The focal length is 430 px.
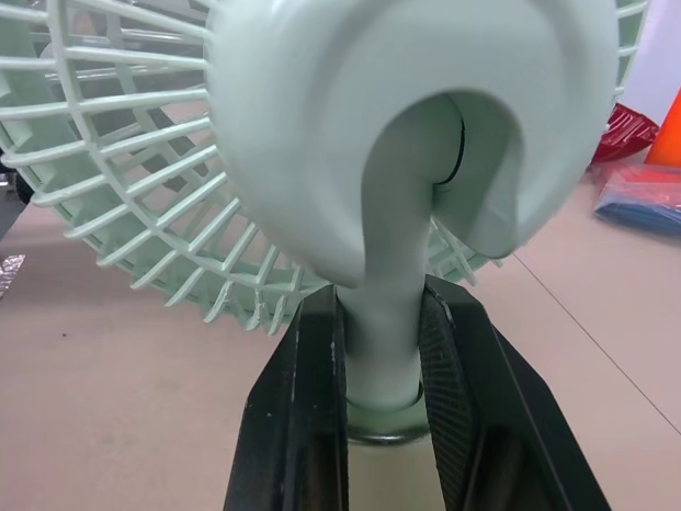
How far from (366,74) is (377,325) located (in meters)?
0.05

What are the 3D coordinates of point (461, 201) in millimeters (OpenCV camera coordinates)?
(18, -8, 65)

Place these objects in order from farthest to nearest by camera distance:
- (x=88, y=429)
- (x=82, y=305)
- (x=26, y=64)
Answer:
(x=82, y=305) → (x=88, y=429) → (x=26, y=64)

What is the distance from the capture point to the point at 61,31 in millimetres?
66

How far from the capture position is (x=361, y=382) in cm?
9.1

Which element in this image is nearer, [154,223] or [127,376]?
[154,223]

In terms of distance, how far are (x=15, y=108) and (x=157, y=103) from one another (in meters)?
0.02

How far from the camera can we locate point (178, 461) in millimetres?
191

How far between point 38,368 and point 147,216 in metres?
0.21

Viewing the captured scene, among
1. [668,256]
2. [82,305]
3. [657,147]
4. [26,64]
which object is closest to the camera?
[26,64]

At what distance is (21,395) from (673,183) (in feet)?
1.74

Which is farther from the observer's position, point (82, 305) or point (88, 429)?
point (82, 305)

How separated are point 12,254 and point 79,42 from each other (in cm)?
31.5

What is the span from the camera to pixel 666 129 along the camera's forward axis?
1.478ft

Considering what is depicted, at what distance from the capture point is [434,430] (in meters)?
0.07

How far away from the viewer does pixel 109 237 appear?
81mm

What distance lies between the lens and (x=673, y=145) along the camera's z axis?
447 millimetres

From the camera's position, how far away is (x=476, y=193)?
0.06 meters

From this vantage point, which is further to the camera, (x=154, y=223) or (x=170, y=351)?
(x=170, y=351)

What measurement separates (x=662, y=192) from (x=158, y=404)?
435 mm

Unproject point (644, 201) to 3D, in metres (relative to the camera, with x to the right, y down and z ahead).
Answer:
(0.269, -0.048, 0.371)

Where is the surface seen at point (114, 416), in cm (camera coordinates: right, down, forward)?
(-11.0, 7.8, 20.7)

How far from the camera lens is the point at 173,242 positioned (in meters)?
0.08
